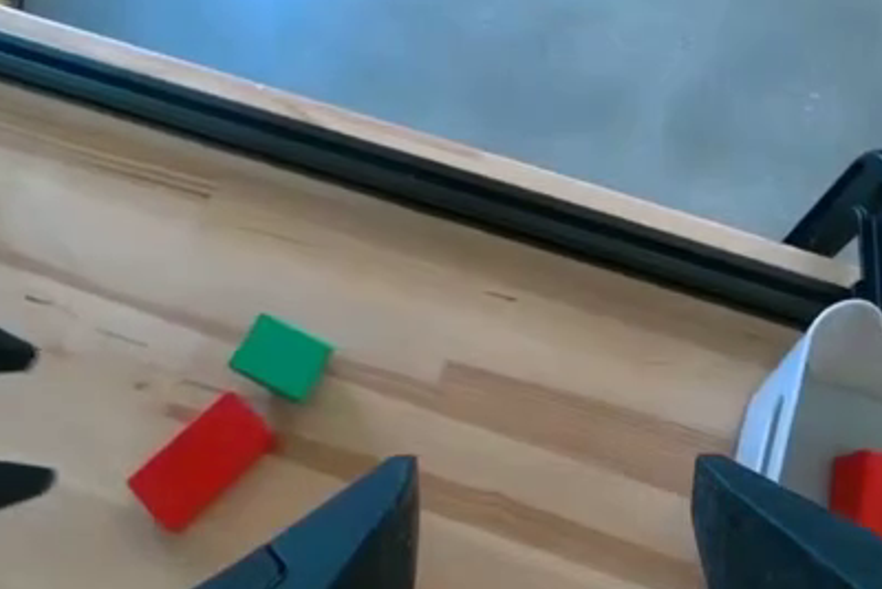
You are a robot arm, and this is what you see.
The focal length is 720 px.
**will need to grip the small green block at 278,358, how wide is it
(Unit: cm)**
about 3.9 centimeters

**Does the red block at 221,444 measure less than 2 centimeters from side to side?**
no

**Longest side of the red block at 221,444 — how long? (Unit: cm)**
about 6.3 centimeters

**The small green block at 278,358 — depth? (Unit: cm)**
about 32.7 centimeters

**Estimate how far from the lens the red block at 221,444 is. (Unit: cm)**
about 32.3 centimeters

